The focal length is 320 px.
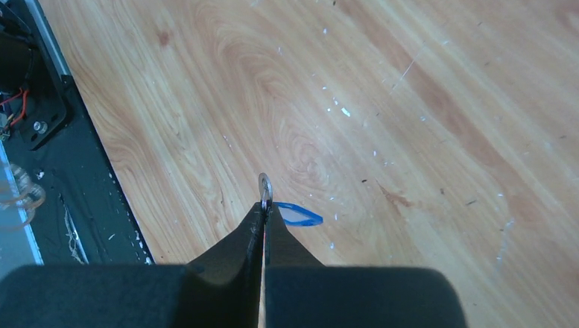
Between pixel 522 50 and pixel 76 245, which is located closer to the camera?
pixel 522 50

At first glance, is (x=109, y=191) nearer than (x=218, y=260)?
No

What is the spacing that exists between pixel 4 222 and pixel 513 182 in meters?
0.491

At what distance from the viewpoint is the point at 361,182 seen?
0.235 metres

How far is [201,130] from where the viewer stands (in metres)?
0.285

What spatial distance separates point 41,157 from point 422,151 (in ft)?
1.257

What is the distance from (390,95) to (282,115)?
8.4 cm

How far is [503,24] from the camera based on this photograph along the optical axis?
0.220 meters

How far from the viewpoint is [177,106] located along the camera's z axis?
29.6cm

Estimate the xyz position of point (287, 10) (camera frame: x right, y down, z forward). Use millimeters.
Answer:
(-2, -130, 273)

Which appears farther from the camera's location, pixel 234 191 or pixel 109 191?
pixel 109 191

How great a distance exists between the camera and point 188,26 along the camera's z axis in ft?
1.000

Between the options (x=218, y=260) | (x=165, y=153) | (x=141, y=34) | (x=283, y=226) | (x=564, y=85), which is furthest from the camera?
(x=141, y=34)

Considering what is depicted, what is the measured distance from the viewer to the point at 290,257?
3.28 inches

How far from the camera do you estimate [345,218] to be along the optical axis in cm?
23.5

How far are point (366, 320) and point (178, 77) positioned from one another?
308 mm

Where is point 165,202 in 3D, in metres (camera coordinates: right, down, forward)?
(-0.112, 0.035, 0.287)

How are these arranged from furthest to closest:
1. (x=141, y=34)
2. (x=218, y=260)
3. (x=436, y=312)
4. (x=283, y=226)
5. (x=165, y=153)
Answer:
(x=141, y=34) > (x=165, y=153) > (x=283, y=226) > (x=218, y=260) > (x=436, y=312)

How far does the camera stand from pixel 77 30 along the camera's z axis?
13.94 inches

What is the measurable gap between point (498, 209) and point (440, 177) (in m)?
0.039

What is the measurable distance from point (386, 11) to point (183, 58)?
0.600 ft

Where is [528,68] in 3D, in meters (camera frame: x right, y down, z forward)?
(0.155, -0.062, 0.212)

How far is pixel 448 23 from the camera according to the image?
0.231 metres
